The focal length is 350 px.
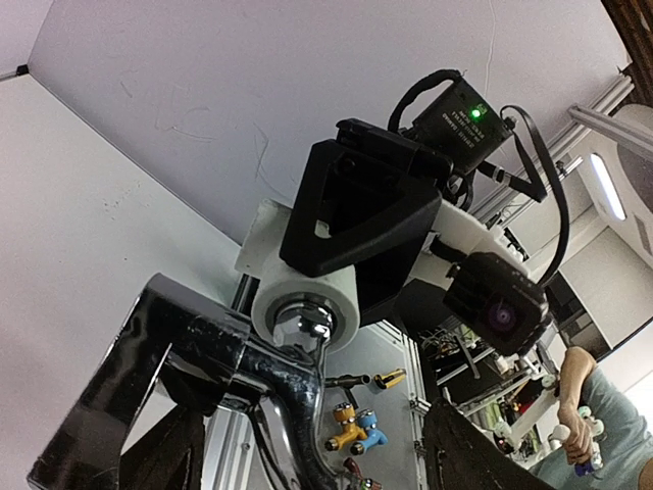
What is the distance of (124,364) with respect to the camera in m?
0.062

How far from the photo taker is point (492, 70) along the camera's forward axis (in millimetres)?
559

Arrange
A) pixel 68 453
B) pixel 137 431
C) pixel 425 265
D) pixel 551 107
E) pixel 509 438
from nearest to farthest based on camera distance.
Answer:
pixel 68 453
pixel 425 265
pixel 137 431
pixel 551 107
pixel 509 438

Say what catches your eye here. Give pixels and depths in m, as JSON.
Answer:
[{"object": "faucet", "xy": [269, 373], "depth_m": 0.080}]

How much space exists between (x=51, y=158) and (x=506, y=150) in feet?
2.928

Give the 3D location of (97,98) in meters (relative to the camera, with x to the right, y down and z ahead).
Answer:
(-0.490, -0.312, 0.624)

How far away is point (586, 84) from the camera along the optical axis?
535 millimetres

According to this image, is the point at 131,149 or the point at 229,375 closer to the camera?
the point at 229,375

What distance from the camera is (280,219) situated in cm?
13.6

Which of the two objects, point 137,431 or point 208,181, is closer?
point 137,431

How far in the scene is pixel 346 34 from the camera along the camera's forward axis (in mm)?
552

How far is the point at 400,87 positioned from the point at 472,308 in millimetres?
545

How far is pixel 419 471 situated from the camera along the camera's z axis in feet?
2.102

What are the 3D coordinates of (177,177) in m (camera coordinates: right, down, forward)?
(-0.308, -0.135, 0.711)

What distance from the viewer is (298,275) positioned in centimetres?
11.1

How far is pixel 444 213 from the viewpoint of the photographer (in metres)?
0.176

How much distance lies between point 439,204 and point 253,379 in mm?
110

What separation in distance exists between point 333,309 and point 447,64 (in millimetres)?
619
